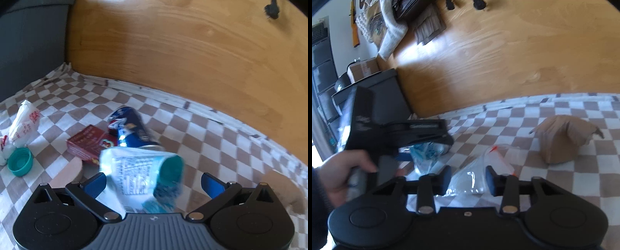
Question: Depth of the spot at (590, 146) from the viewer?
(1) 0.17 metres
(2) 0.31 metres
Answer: 1

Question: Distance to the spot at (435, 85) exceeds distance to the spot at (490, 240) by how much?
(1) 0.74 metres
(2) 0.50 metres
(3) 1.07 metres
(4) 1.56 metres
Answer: 2

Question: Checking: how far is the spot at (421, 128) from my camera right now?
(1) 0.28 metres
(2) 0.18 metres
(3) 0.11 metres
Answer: 2

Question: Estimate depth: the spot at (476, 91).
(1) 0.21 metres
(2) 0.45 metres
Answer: 2

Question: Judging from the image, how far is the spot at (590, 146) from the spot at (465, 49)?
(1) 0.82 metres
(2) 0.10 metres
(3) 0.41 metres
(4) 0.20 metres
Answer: 3

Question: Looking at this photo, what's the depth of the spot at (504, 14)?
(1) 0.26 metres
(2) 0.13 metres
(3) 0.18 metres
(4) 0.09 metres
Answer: 1

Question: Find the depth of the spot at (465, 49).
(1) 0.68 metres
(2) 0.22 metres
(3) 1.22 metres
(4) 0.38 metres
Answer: 4

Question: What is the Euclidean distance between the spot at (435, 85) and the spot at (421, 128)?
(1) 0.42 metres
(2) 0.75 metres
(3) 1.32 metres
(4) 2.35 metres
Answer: 1

